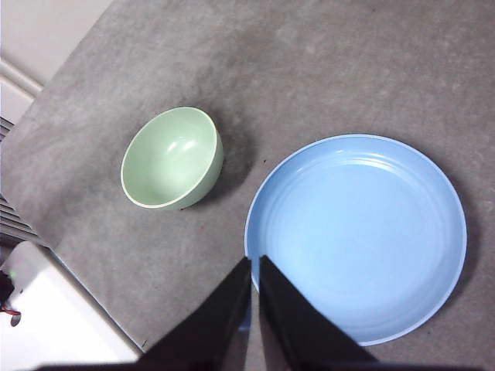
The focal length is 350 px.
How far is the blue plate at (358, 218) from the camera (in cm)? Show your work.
True span ≈ 19.6 cm
Edges: (266, 179), (454, 283)
Apparent span = √((454 - 266)² + (283 - 179)²) = 215 px
Distance from the camera = focal length · true span / apparent span = 350 · 19.6 / 215 = 31.9 cm
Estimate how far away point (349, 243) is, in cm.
33.8
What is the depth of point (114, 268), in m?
0.449
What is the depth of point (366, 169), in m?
0.359
